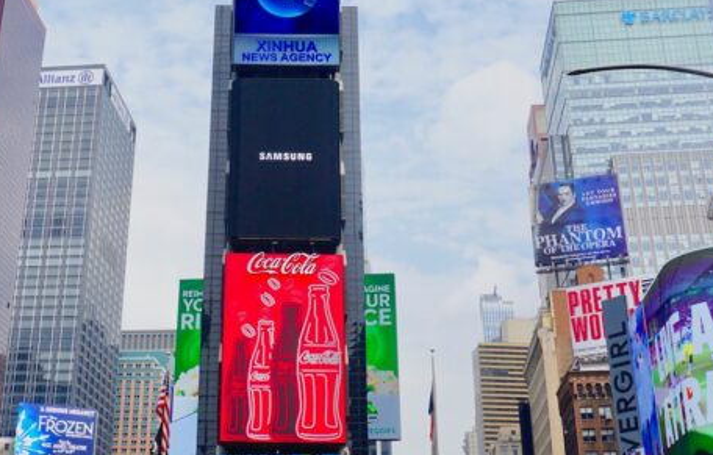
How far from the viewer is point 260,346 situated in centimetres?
7539

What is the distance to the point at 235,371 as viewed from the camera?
74796 mm

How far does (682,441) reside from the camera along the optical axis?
226 feet

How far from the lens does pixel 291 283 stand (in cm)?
7707

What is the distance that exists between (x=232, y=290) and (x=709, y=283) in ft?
102

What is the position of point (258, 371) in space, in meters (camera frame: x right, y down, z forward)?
(-6.87, 9.85, 75.07)

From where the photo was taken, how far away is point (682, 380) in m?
68.7

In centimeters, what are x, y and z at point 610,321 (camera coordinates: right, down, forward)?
(1860, 679, 8274)

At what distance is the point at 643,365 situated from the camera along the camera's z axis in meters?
75.9

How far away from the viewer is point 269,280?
77.1 metres

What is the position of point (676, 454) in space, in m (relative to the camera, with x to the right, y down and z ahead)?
(19.55, 13.85, 70.10)

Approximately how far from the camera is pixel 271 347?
248 feet

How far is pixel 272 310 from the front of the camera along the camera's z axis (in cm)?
7634
